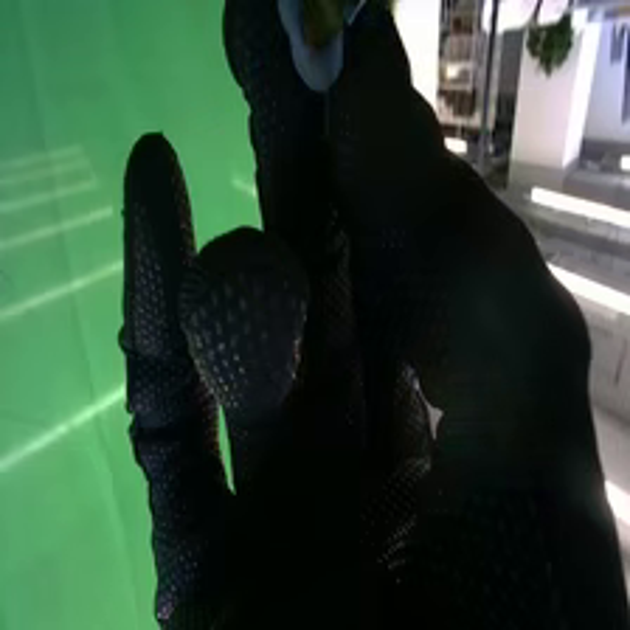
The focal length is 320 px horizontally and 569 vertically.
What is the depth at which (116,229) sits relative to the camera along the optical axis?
56.0cm

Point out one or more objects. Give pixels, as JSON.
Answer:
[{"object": "pale blue petal", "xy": [313, 60]}]

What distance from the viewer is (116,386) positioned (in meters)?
0.59

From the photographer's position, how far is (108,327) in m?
0.57
